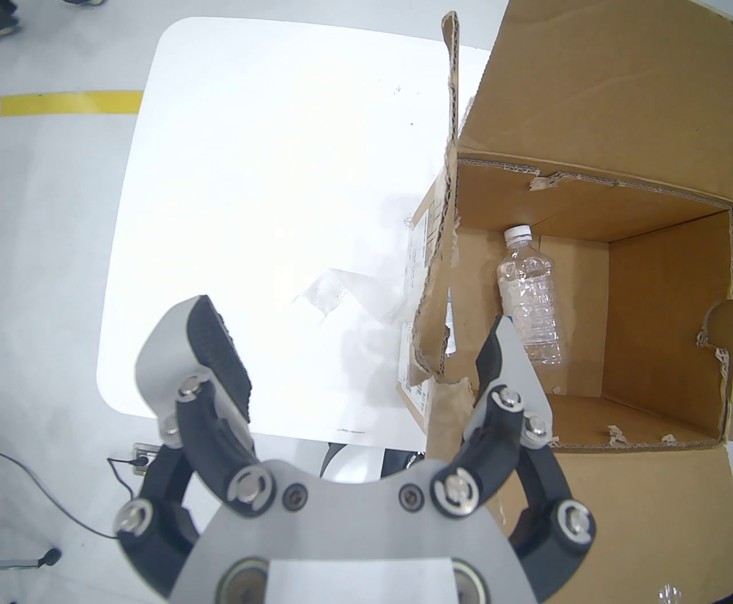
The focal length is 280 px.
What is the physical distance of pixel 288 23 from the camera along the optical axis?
37.4 cm

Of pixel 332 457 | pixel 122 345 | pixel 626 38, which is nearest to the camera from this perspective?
pixel 626 38

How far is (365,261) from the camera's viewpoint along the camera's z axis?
374 millimetres

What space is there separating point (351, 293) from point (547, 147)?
25.4 cm

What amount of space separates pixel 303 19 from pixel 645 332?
1.441 m

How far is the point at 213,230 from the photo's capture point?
370 millimetres

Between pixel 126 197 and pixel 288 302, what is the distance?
10.96 inches

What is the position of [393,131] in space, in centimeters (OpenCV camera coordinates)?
(5.2, -24.4, 37.9)

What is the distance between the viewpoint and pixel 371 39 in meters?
0.377

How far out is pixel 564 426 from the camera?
0.850 feet

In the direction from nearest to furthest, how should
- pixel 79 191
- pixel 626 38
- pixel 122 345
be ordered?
pixel 626 38 < pixel 122 345 < pixel 79 191

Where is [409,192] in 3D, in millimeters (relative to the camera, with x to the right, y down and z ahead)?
(74, -155, 378)

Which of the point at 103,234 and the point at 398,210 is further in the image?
the point at 103,234

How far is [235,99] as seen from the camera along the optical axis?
373mm

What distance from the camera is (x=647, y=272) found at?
31.1 centimetres

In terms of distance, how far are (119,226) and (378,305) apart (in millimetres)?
381

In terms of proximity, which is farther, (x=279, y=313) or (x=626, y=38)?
(x=279, y=313)

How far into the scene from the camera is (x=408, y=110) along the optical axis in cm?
37.9

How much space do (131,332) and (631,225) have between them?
652 millimetres

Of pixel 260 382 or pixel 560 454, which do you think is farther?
pixel 260 382

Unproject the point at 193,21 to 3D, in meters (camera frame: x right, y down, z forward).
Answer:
(-0.247, -0.429, 0.373)

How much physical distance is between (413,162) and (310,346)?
11.55 inches

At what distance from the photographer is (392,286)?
37.4 cm
